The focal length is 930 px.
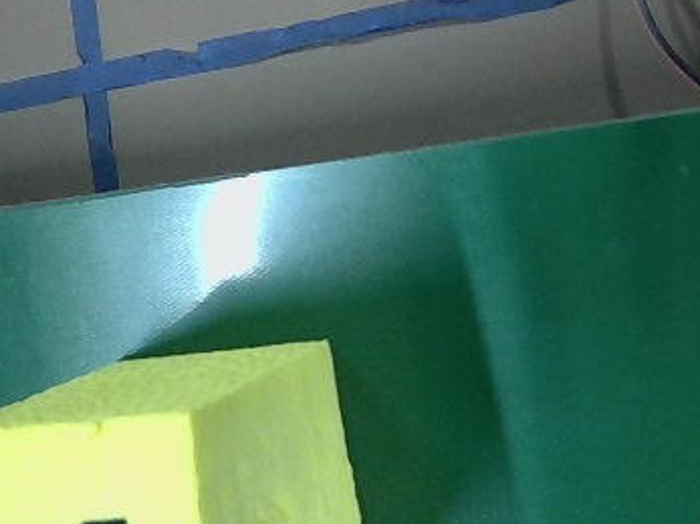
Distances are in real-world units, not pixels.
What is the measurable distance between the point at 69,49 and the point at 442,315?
0.183 meters

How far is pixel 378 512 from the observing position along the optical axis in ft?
0.705

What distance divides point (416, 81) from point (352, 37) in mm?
25

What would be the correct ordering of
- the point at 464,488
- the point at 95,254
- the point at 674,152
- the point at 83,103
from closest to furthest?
the point at 674,152 → the point at 464,488 → the point at 95,254 → the point at 83,103

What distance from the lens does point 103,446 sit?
0.170 meters

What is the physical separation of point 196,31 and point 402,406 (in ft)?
0.498

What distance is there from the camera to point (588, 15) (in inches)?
10.03

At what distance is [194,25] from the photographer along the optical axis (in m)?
0.299

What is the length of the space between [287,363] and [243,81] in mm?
127

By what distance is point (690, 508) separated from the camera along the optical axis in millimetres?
190

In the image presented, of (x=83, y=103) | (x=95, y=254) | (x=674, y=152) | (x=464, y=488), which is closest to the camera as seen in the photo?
(x=674, y=152)

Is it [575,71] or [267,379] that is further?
[575,71]

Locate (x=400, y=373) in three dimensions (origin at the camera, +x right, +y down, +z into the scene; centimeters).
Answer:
(1.1, 2.5, 21.0)

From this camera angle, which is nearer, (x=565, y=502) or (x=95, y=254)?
(x=565, y=502)

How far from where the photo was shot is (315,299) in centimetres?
21.6

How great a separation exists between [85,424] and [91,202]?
8.1 centimetres

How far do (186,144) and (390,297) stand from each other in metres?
0.124

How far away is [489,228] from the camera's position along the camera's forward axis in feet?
0.653

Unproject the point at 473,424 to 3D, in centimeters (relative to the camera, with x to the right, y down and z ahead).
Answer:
(2.7, 3.5, 20.5)

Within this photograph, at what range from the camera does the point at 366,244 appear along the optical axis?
0.210 metres

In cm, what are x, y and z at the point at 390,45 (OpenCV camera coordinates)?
(1.2, -6.5, 27.6)

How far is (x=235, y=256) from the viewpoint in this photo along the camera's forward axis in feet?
0.730

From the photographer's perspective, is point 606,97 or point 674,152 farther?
point 606,97
